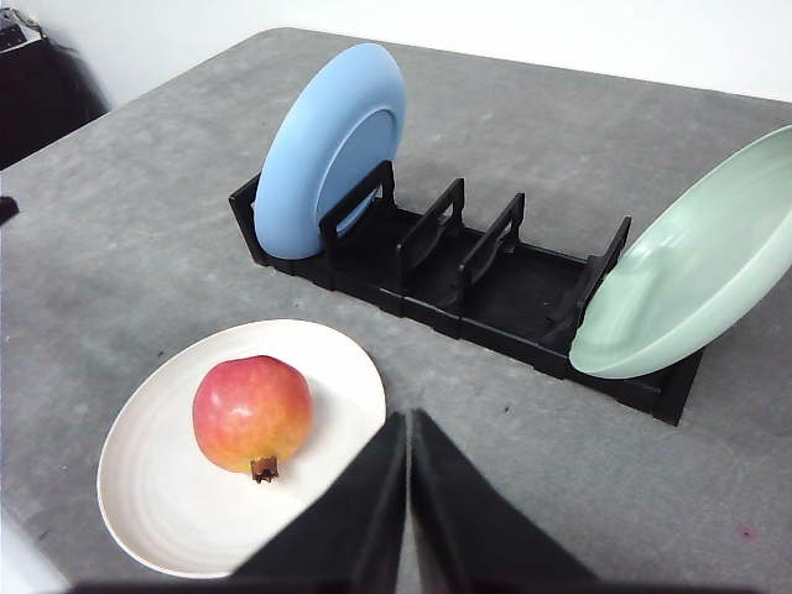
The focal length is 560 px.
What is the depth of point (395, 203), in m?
0.60
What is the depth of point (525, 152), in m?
0.64
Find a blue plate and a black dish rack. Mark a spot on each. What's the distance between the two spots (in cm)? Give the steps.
Blue plate: pixel (342, 126), depth ≈ 42.0 cm
Black dish rack: pixel (490, 290), depth ≈ 48.6 cm
Difference in the image plane ≈ 17.2 cm
Depth difference = 48.6 - 42.0 = 6.6 cm
Straight-line distance = sqrt(difference in the image plane^2 + depth difference^2) = sqrt(17.2^2 + 6.6^2) = 18.4 cm
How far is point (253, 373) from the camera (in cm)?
36.5
